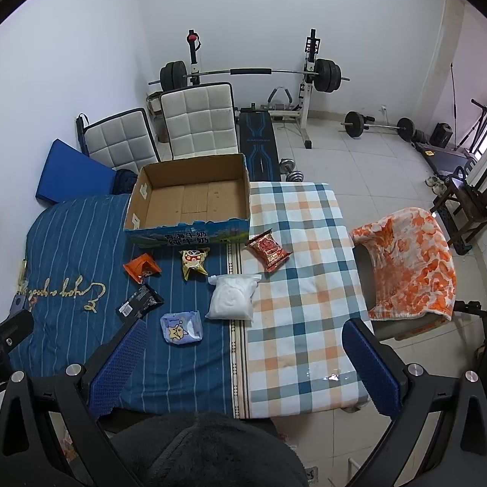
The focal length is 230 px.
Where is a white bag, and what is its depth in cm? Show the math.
Pixel: (230, 301)
Opposite edges: (232, 319), (234, 274)
Apparent size = sqrt((234 - 232)^2 + (319 - 274)^2) = 45 px
Real size ≈ 10.4 cm
Depth = focal length * real size / apparent size = 230 * 10.4 / 45 = 53.2 cm
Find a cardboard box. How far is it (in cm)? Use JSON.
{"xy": [194, 200], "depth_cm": 71.7}
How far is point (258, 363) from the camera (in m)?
0.496
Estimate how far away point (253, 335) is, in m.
0.527
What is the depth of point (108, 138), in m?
0.978
